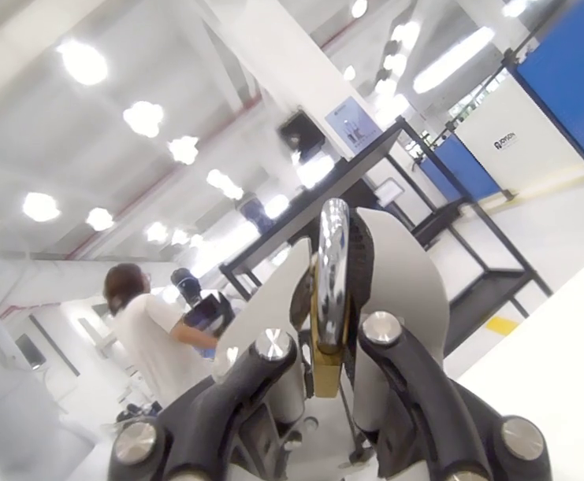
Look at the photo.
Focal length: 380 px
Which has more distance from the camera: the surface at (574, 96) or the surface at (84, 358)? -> surface at (84, 358)
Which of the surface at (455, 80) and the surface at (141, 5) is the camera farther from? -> surface at (455, 80)
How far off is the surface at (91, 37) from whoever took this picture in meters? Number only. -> 3.36
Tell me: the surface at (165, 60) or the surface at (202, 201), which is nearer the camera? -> surface at (165, 60)
